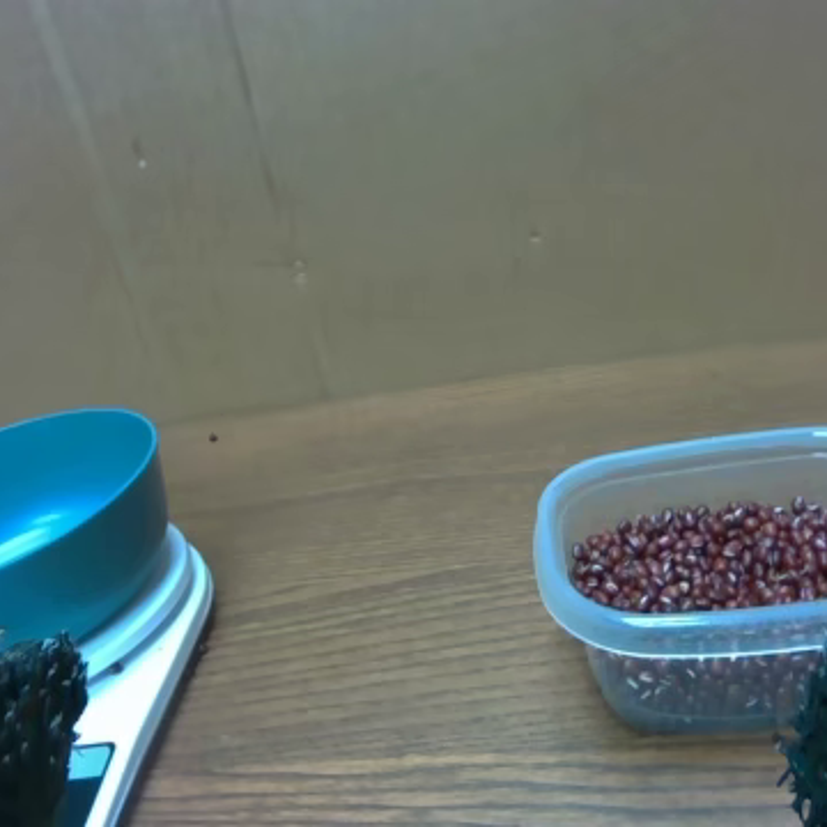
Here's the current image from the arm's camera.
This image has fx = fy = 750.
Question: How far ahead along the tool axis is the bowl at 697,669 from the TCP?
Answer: 12.3 cm

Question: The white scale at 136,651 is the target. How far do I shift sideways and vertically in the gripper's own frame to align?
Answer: 15.0 cm left / 18.0 cm down

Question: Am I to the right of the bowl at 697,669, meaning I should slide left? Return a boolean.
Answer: false

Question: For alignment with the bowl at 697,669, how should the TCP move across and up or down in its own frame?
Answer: 8.4 cm right / 11.5 cm down

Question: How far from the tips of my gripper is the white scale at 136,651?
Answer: 30.9 cm

